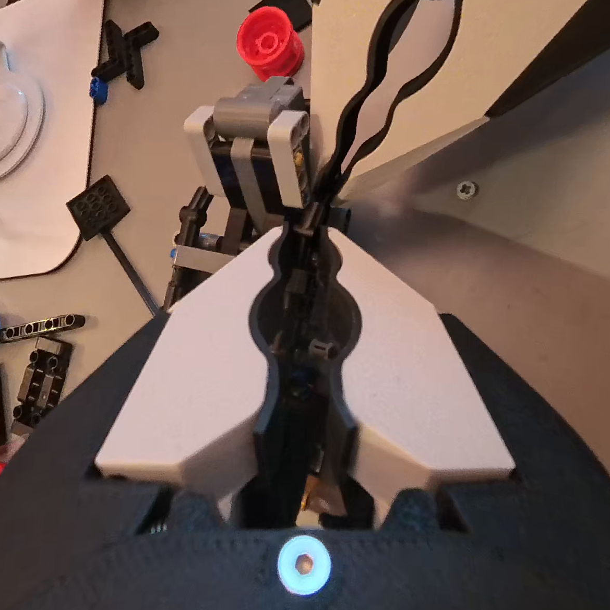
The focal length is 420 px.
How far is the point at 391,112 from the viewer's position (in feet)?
0.41

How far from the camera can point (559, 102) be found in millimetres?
173

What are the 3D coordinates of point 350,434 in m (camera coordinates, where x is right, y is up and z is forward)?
(0.008, -0.021, 0.071)

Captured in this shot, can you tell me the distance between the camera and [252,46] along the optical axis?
0.22 m

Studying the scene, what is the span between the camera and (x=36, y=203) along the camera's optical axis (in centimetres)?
27.6

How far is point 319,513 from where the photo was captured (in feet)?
0.59

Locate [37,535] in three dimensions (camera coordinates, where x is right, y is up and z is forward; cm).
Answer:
(-3.5, -3.0, 5.9)

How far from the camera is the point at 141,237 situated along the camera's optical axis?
0.25m

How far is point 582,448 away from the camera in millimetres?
68

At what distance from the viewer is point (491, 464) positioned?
0.07m

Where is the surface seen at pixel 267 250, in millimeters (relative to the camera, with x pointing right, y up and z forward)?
(-10, 17, 117)

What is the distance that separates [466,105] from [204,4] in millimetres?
222

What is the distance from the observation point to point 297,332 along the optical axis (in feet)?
0.48

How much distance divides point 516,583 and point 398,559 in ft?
0.04
